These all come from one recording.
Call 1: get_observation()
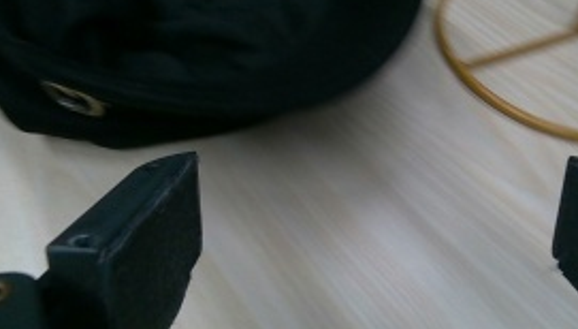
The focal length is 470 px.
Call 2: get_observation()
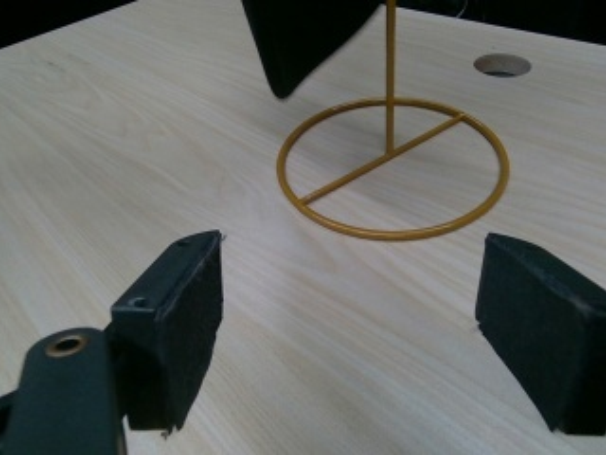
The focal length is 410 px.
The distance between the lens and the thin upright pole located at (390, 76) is 27.3 cm.
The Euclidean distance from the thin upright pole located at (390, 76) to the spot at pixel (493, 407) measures 20.4 cm.
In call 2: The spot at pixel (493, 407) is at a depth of 17.2 cm.
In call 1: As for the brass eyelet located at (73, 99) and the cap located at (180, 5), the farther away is the cap.
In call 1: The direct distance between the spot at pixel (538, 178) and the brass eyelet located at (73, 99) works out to 21.0 cm.
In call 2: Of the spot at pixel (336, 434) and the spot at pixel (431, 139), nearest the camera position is the spot at pixel (336, 434).
